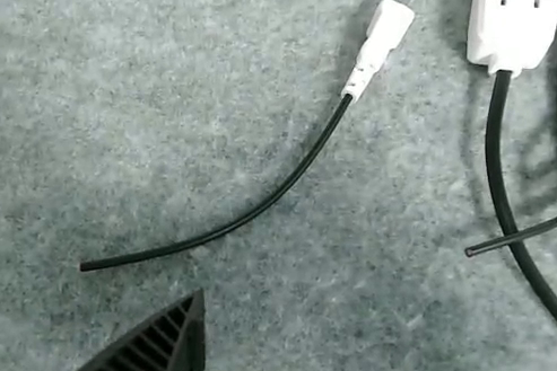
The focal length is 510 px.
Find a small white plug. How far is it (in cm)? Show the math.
Location: (394, 17)
Edge pixels: (353, 98), (400, 4)
Span in the image = sqrt((400 - 353)^2 + (98 - 4)^2) = 105 px
Actual span: about 3.9 cm
Depth = focal length * actual span / span in the image = 510 * 3.9 / 105 = 18.9 cm
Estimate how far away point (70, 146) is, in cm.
20.5
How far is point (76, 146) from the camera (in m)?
0.205
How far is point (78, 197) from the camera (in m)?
0.198
